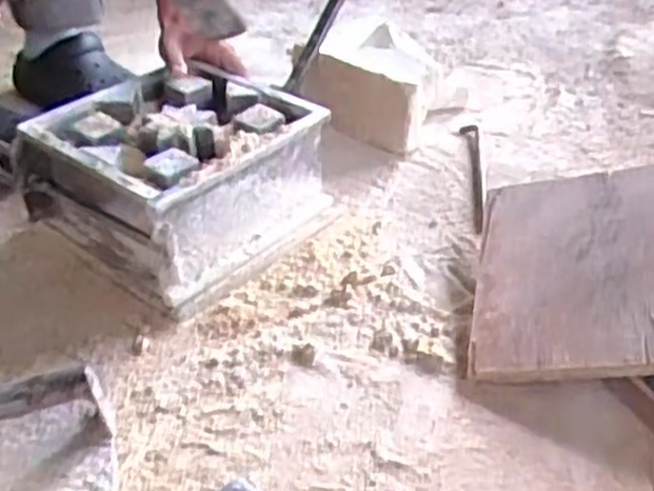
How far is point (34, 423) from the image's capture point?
618 mm

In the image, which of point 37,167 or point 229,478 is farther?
point 37,167

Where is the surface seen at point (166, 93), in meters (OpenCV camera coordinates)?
(-0.169, -0.161, 0.824)

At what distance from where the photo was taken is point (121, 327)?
0.717 metres

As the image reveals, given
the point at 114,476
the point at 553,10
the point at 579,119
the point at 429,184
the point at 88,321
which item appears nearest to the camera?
the point at 114,476

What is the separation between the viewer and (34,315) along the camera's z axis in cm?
73.9

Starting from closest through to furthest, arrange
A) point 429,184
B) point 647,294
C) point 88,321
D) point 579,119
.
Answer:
point 647,294
point 88,321
point 429,184
point 579,119

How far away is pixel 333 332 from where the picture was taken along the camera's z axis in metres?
0.711

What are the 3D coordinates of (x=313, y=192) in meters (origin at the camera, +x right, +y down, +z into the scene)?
(-0.014, -0.056, 0.819)

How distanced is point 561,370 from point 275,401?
24.1 centimetres

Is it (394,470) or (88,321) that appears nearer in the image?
(394,470)

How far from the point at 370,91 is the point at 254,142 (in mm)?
253

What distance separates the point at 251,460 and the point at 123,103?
404 mm

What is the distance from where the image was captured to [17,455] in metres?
0.600

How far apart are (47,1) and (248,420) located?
563 mm

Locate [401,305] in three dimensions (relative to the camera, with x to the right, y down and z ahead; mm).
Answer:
(72, 57, 737)

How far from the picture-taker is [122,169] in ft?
2.306

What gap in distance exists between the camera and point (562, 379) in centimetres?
63.6

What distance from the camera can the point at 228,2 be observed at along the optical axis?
0.697 m

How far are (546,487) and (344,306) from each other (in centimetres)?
25.0

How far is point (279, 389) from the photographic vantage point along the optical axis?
25.97 inches

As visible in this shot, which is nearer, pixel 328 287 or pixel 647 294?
pixel 647 294

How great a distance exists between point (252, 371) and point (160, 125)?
0.850 ft
